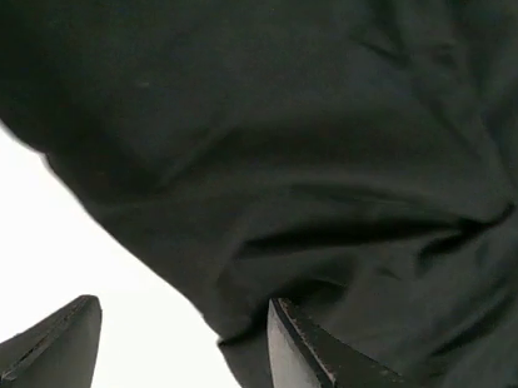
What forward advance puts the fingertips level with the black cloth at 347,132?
10.3 centimetres.
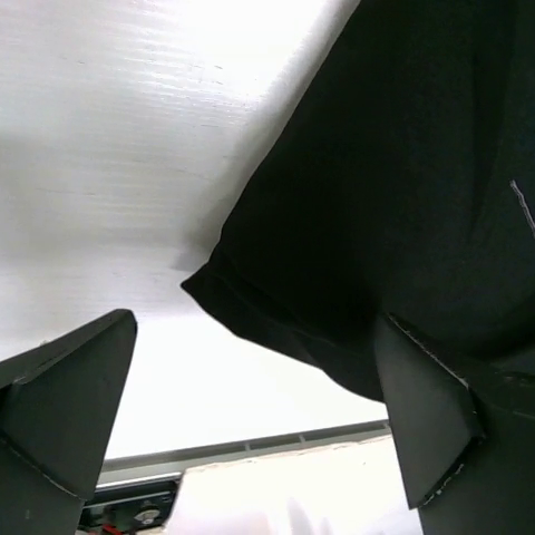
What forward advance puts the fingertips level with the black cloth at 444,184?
5.2 centimetres.
